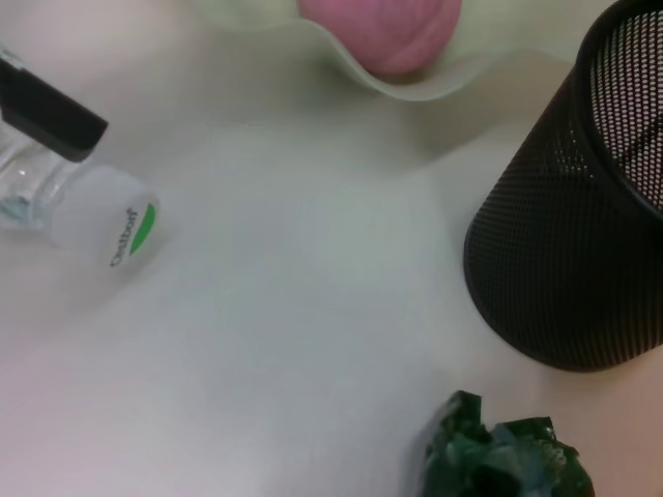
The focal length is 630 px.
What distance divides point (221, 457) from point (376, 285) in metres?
0.08

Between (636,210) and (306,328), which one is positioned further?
(306,328)

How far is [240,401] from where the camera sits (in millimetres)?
212

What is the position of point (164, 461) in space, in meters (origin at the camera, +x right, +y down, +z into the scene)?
(-0.056, 0.068, 0.202)

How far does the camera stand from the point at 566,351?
0.690ft

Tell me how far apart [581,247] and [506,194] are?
0.04m

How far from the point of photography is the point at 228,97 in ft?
0.86

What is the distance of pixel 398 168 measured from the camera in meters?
0.25

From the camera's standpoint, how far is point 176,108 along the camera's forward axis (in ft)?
0.84

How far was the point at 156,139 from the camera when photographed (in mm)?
250

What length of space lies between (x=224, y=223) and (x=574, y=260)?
0.13m

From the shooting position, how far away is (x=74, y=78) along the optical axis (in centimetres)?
25.8

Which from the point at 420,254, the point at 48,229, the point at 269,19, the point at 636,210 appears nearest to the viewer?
the point at 636,210

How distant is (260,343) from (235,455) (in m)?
0.04

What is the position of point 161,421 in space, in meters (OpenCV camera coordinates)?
(-0.058, 0.056, 0.207)

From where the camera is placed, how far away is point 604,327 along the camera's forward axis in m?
0.19

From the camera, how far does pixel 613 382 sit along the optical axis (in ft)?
0.74

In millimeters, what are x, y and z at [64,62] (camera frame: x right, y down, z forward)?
(-112, -77, 260)

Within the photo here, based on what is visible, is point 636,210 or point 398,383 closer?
point 636,210

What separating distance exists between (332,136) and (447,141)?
48mm

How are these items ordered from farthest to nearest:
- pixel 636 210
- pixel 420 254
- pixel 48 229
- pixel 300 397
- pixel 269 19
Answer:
pixel 269 19
pixel 420 254
pixel 300 397
pixel 48 229
pixel 636 210

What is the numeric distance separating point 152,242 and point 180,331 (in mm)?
36

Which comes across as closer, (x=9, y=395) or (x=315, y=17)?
(x=9, y=395)
